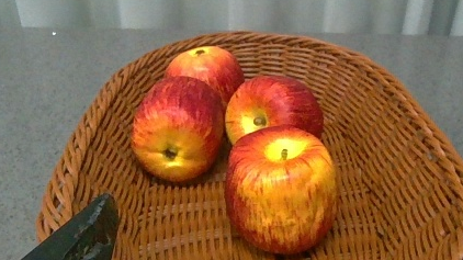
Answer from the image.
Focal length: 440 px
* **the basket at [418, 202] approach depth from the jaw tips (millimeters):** 124
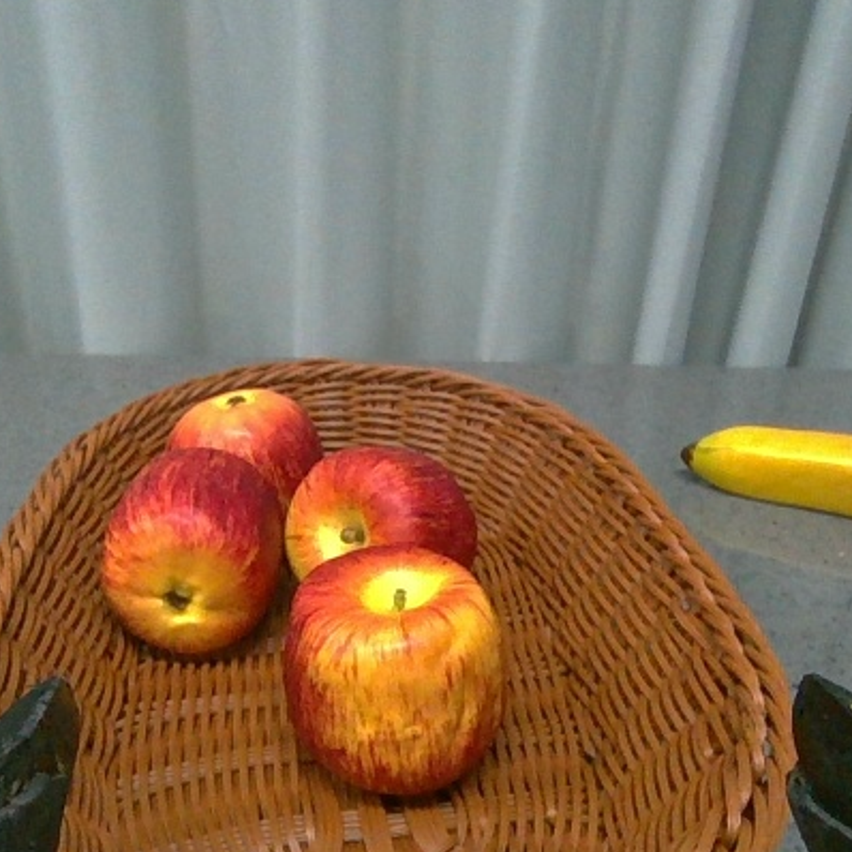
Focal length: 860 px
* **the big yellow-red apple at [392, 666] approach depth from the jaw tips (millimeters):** 106
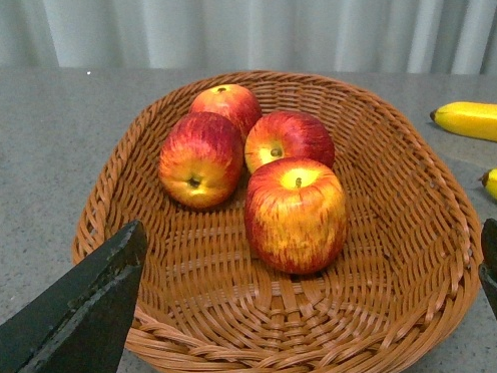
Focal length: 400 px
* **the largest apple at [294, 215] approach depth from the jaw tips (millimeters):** 107
